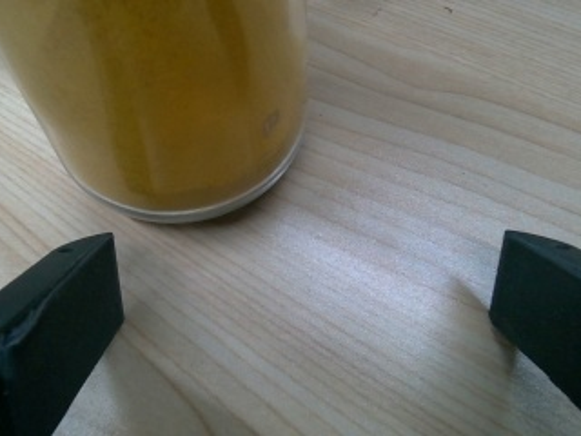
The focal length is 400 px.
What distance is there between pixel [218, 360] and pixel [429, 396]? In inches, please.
2.0 inches
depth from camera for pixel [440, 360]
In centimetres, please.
9.9 centimetres
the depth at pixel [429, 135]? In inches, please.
5.0 inches
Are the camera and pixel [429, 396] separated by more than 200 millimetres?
No
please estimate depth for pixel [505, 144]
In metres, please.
0.127 metres
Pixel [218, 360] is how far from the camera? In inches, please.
3.8 inches
